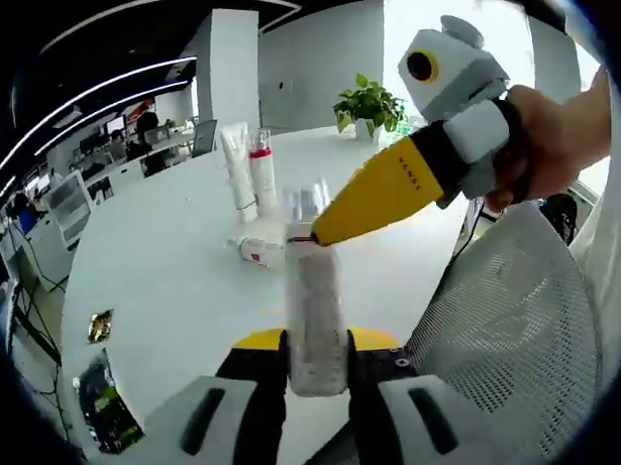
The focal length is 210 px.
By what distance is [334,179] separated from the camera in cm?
49.4

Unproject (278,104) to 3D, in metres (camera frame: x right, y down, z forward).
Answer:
(-0.571, -2.189, 3.149)

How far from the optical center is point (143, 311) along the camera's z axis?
214mm

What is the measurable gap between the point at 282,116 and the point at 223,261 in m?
3.589

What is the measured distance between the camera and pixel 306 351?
0.088 metres

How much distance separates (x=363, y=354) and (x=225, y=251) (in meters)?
0.275

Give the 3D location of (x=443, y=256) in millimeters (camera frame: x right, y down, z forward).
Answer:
(193, 35, 265)

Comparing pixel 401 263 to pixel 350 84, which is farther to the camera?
pixel 350 84

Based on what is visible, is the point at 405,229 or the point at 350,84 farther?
the point at 350,84

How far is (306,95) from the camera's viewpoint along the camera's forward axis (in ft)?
8.991

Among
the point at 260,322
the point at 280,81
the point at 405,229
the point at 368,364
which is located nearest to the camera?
the point at 368,364

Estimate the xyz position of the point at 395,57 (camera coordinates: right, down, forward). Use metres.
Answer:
(0.933, -1.981, 1.656)

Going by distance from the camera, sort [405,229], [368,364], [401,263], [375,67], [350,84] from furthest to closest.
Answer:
[350,84] → [375,67] → [405,229] → [401,263] → [368,364]

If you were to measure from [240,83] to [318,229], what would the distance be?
295.5 cm

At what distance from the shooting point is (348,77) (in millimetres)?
2192

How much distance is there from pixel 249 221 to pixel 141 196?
19.49 inches

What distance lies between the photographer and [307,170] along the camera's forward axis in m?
0.539

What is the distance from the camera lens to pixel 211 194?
0.471m

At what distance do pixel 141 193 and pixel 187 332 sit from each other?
0.625 m

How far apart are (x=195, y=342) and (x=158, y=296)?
0.106 m

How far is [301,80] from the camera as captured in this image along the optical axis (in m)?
2.652

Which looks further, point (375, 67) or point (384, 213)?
point (375, 67)

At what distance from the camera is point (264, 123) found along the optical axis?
2.732 metres
